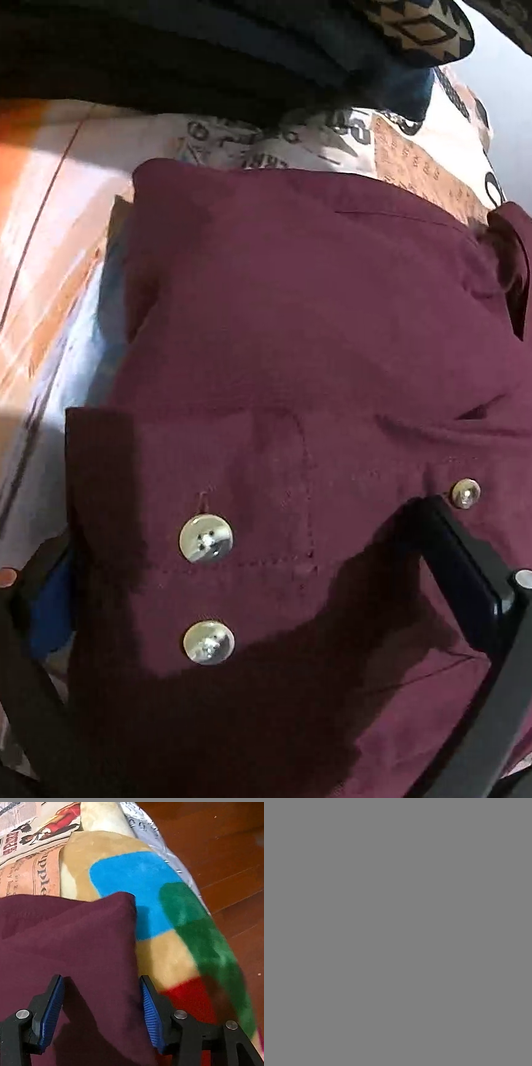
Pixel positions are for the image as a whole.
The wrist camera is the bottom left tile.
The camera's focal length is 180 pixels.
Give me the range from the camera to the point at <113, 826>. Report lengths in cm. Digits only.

33.3

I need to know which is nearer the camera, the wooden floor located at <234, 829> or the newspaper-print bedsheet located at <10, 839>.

newspaper-print bedsheet

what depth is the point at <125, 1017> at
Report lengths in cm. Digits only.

10.2

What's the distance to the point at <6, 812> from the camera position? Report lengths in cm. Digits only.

39.5

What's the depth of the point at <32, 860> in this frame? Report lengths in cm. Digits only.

19.3

